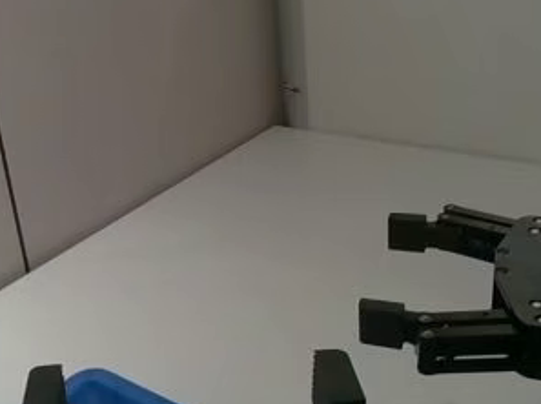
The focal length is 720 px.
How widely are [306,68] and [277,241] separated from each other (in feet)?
0.933

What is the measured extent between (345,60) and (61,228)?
386 millimetres

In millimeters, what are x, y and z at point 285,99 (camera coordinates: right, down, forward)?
(17, -131, 918)

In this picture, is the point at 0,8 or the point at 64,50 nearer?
the point at 0,8

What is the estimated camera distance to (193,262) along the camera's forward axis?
2.069 feet

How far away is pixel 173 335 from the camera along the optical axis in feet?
1.766

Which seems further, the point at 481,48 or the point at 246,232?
the point at 481,48

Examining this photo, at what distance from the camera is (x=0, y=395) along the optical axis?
1.553 ft

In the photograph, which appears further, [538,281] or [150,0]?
[150,0]

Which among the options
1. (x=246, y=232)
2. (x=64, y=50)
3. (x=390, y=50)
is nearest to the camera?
(x=64, y=50)

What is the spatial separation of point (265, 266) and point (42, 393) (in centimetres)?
46.0

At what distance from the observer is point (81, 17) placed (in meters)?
0.624

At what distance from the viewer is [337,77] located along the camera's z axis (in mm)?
857

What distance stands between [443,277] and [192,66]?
345 mm

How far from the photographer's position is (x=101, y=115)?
67.1cm

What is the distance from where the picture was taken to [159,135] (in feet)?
2.469

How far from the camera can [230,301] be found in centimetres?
57.9

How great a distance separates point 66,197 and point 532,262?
0.456m

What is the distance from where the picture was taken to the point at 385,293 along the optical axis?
58.6 centimetres

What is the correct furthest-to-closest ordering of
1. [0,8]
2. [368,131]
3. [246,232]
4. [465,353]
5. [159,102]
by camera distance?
[368,131]
[159,102]
[246,232]
[0,8]
[465,353]

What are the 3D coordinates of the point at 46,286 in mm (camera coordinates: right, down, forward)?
(-189, 72, 594)

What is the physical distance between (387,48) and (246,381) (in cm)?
45.6

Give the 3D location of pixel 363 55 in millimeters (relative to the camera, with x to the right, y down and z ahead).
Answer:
(103, -167, 831)
